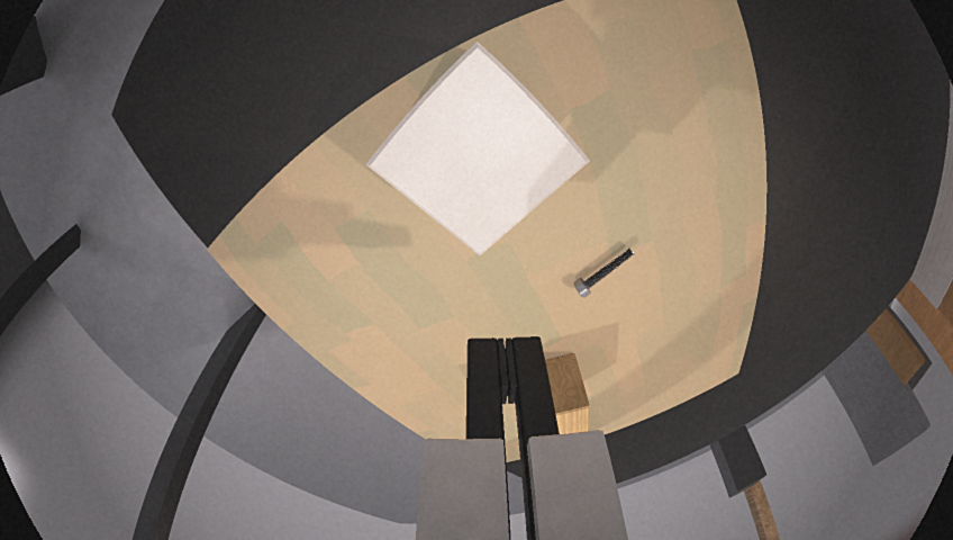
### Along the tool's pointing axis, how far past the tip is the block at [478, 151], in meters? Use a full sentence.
The fingertips would draw level with the block at [478, 151] after a forward move of 0.014 meters.

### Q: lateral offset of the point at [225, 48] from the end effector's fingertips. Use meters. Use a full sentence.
The arm's lateral step to align the jaws with the point at [225, 48] is 0.136 meters to the left.

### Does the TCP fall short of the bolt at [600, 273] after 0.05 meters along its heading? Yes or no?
Yes

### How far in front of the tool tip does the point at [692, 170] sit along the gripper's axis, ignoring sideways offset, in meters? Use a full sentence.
The approach-axis offset between the TCP and the point at [692, 170] is 0.067 meters.

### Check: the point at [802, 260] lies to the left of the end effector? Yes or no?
No

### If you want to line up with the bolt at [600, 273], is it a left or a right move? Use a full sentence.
Relative to my fingers, the bolt at [600, 273] is on my right.

